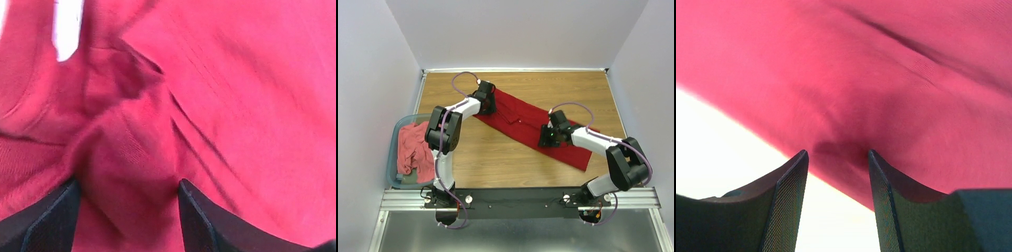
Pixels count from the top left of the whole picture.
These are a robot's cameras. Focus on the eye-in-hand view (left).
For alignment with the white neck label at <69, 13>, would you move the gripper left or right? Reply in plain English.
To reach the white neck label at <69, 13>, the hand has to go left.
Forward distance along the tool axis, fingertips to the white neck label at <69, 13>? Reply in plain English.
Moving straight along its axis, the tool tip reaches the level of the white neck label at <69, 13> after 4 cm.
